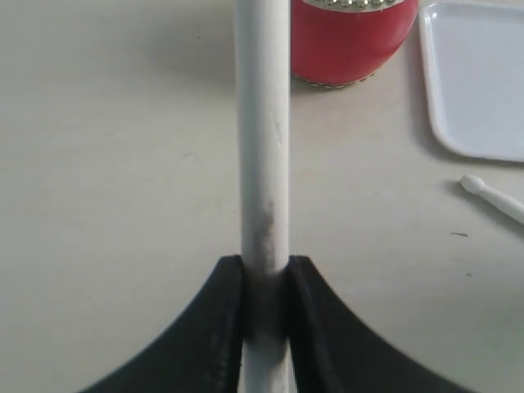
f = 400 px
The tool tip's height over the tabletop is 7.4 inches.
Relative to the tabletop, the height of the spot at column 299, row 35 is 2.6 inches.
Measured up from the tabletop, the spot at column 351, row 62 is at 1.8 inches.
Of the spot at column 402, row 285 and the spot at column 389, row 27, the spot at column 389, row 27 is higher.
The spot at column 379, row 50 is 2.1 inches above the tabletop.
